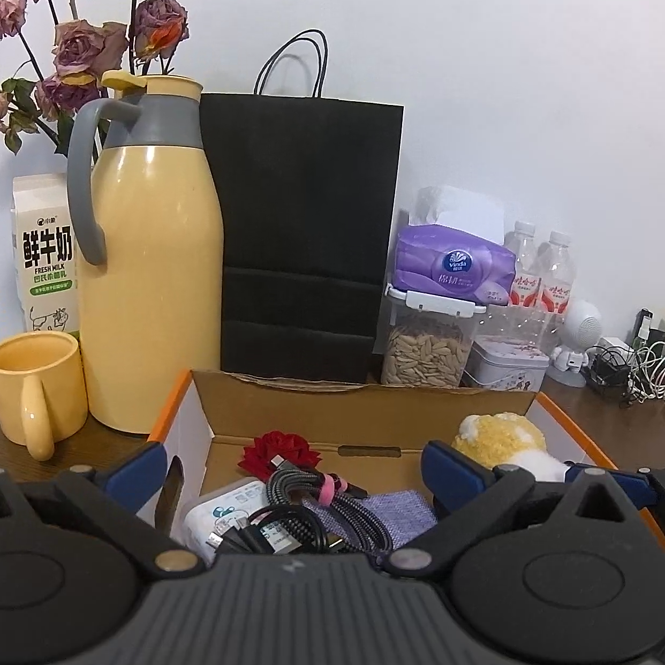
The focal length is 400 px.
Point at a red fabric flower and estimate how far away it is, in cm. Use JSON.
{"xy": [279, 448], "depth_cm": 28.7}
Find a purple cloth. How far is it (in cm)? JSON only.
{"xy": [397, 510], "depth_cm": 27.1}
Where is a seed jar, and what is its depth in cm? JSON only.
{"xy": [427, 347], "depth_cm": 43.5}
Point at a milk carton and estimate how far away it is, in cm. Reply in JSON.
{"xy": [44, 256], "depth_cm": 36.1}
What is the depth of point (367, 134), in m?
0.369
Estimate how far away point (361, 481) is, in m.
0.311
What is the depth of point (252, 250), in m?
0.430
